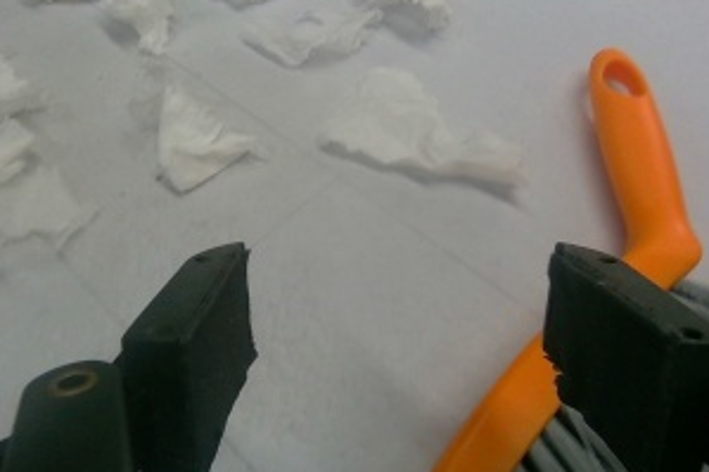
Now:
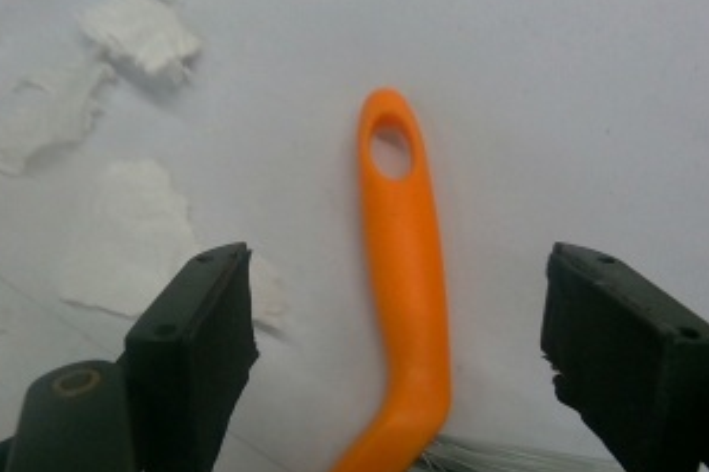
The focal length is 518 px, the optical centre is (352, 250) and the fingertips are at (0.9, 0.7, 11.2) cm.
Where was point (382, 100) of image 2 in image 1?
[611, 54]
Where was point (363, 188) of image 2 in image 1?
[596, 103]
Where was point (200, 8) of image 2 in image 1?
out of view
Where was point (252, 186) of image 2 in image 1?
[492, 101]
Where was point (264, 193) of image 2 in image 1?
[502, 107]
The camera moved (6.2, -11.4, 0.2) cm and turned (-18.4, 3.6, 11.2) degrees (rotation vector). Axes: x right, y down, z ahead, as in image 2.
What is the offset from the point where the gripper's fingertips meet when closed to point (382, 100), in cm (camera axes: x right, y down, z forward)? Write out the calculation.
Match in image 1: (611, 54)
Lens distortion: small
With the camera's turn undone = (611, 54) rotated by (18.4, -3.6, -11.2) degrees = (554, -218)
Parallax in y = -218 - 100 = -318 px
Pixels from centre = -218 - 250 = -468 px
Depth = (focal length × move down - pixels from centre × move ahead) / parallax = (518 × (-11.4) - (-468) × 0.2) / (-318) = (-5905.2 - (-93.6)) / (-318) = -5811.6 / (-318) = 18.3 cm
Right of the camera = (x - centre x) × depth / focal length = (382 - 352) × 18.3 / 518 = 1.1 cm
Down from the camera = (y - centre y) × depth / focal length = (100 - 250) × 18.3 / 518 = -5.3 cm
From the fingertips = (right, down, depth) - fingertips = (1.1, -5.3, 18.3) - (0.9, 0.7, 11.2) = (0.2, -6.0, 7.1) cm
Between the fingers? no
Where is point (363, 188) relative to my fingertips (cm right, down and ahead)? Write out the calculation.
Match in image 1: (596, 103)
Lens distortion: small
With the camera's turn undone = (596, 103) rotated by (18.4, -3.6, -11.2) degrees = (541, -146)
Parallax in y = -146 - 188 = -334 px
Pixels from centre = -146 - 250 = -396 px
Depth = (focal length × move down - pixels from centre × move ahead) / parallax = (518 × (-11.4) - (-396) × 0.2) / (-334) = (-5905.2 - (-79.2)) / (-334) = -5826 / (-334) = 17.4 cm
Right of the camera = (x - centre x) × depth / focal length = (363 - 352) × 17.4 / 518 = 0.4 cm
Down from the camera = (y - centre y) × depth / focal length = (188 - 250) × 17.4 / 518 = -2.1 cm
From the fingertips = (right, down, depth) - fingertips = (0.4, -2.1, 17.4) - (0.9, 0.7, 11.2) = (-0.5, -2.8, 6.2) cm
Between the fingers? no
